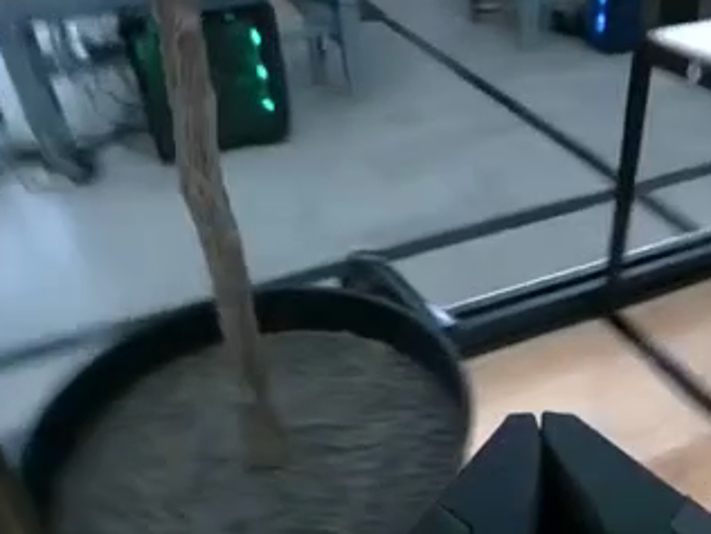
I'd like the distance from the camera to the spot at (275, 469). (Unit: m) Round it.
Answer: 0.19m
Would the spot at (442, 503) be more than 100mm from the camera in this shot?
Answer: No
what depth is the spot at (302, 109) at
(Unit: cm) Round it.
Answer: 307cm
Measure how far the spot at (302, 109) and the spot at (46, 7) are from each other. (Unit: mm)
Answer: 929mm
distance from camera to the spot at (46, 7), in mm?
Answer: 2644mm
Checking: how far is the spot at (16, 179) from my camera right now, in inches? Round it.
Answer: 108in
